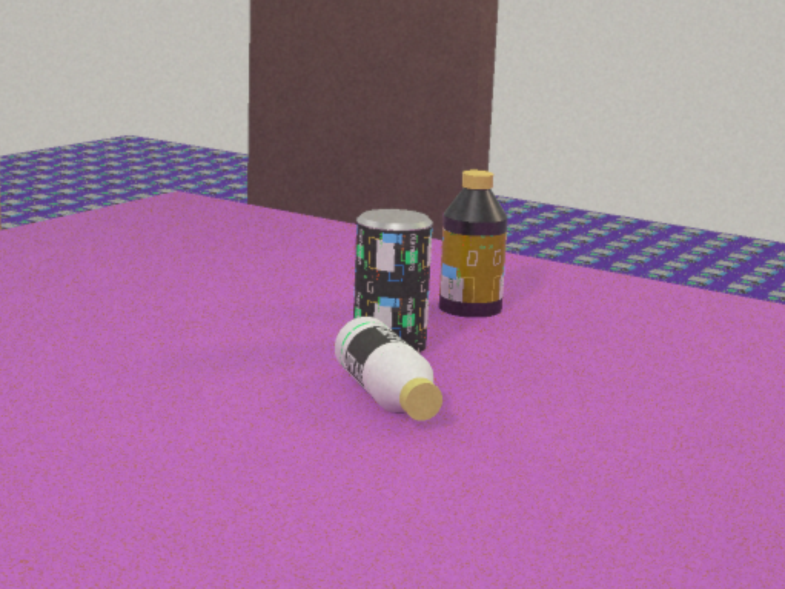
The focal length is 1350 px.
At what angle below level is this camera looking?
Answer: 16°
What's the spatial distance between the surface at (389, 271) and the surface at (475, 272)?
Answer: 6.6 inches
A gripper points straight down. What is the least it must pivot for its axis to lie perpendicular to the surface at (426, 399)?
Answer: 90°
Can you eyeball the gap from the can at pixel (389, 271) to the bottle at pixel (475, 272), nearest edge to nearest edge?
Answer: 3.8 inches
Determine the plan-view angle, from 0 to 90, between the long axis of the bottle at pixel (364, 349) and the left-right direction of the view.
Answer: 70°
